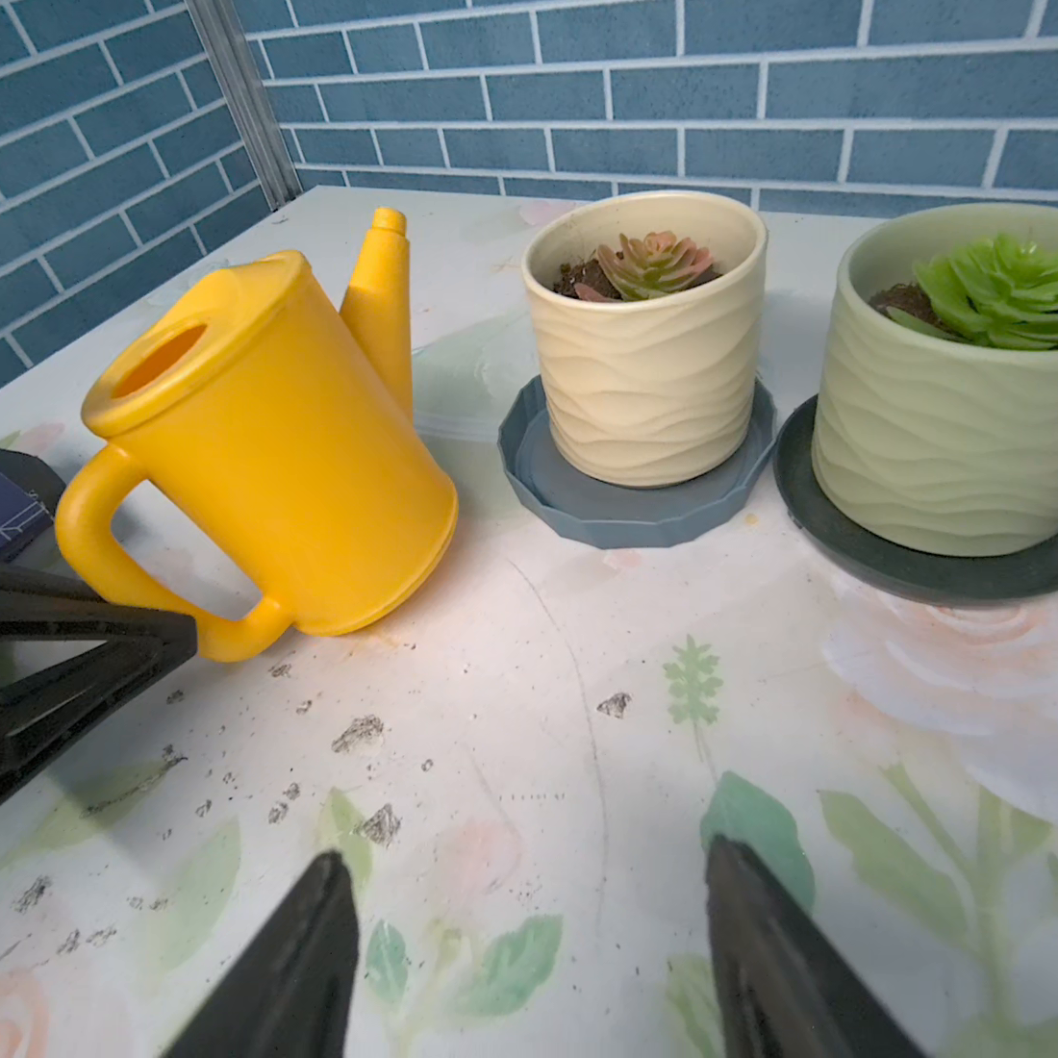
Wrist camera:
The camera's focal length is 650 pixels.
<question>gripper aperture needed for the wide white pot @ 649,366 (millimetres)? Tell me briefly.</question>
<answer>94 mm</answer>
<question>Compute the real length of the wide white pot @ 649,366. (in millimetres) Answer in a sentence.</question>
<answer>It comes to about 133 mm.</answer>
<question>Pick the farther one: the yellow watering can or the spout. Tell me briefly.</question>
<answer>the spout</answer>
